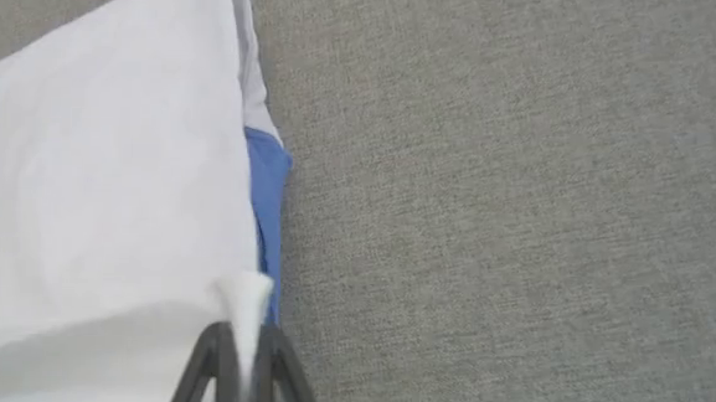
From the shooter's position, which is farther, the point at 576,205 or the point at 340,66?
the point at 340,66

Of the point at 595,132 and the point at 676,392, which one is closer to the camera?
the point at 676,392

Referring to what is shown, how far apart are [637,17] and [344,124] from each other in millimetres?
96

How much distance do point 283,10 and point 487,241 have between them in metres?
0.13

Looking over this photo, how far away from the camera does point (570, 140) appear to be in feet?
0.67

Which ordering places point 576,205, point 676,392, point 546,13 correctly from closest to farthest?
point 676,392 < point 576,205 < point 546,13

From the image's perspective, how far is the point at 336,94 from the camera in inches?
9.08

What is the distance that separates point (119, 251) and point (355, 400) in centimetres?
8.1

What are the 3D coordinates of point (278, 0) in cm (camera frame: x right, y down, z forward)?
(-3.3, -8.1, 26.2)

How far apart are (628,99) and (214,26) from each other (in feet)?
0.42

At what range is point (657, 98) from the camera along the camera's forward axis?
209mm

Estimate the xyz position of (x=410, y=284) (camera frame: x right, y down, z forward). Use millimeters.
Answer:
(16, 26, 194)

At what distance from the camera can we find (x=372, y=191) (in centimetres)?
20.9

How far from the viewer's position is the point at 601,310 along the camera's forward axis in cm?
18.0

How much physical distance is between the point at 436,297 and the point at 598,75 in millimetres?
86

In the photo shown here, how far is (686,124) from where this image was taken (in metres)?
0.20

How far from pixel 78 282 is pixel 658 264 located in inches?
6.31

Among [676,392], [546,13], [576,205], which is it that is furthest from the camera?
[546,13]

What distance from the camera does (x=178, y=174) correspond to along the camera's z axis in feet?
0.56

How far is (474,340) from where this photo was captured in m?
0.18

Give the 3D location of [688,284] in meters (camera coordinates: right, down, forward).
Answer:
(0.086, 0.023, 0.182)

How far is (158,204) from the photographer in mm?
168
